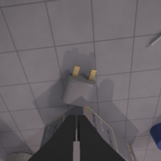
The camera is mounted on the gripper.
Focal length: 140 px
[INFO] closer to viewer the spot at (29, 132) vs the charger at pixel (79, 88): The charger at pixel (79, 88).
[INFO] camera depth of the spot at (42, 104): 21.9 centimeters.
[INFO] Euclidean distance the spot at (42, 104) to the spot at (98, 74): 10.3 centimeters.
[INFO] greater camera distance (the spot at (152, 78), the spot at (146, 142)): The spot at (146, 142).
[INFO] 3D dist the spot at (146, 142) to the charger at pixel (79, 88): 21.0 centimeters.
